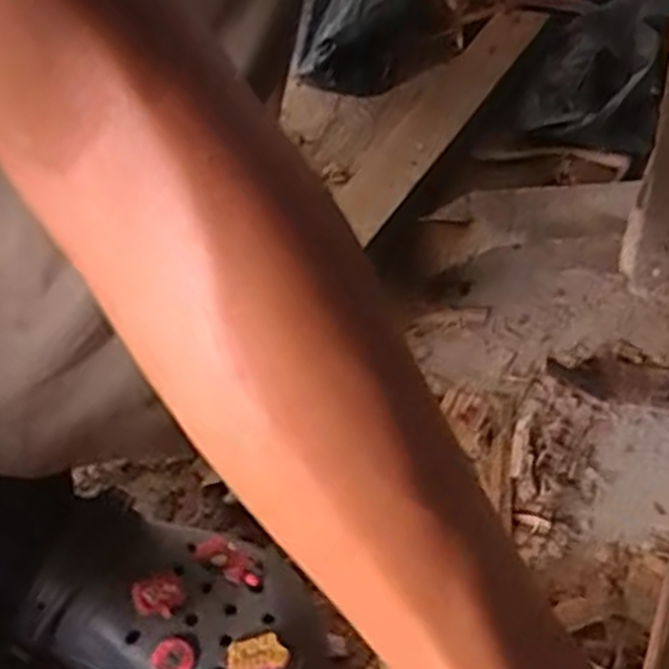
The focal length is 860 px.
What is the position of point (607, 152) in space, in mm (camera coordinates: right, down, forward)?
(234, -157, 712)

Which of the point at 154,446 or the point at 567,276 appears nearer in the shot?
the point at 154,446

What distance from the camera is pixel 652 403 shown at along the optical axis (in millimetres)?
584

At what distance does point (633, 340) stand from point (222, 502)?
0.322 meters

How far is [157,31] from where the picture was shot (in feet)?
0.718

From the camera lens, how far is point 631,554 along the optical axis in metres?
0.523

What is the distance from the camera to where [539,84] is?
0.764 meters

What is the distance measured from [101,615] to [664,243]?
1.166ft

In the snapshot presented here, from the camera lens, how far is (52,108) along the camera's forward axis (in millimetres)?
216

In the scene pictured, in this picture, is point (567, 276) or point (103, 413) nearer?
point (103, 413)

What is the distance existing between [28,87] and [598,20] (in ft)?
2.415

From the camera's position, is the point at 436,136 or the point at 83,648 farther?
the point at 436,136

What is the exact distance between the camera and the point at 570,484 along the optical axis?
55.9 cm

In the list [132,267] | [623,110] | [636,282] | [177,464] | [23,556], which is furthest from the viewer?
[623,110]

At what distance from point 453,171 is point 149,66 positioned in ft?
2.067

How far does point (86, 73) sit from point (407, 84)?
0.659 metres

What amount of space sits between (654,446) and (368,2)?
1.548 ft

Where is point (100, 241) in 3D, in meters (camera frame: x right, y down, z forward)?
(-0.061, -0.025, 0.235)

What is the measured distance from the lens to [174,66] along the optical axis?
220 mm

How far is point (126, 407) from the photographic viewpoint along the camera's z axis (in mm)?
473

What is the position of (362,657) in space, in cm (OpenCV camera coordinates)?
(1.8, 19.0, 51.2)

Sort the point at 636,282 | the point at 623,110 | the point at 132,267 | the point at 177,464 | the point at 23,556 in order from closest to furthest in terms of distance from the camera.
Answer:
the point at 132,267 < the point at 636,282 < the point at 23,556 < the point at 177,464 < the point at 623,110

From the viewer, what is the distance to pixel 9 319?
0.436 m
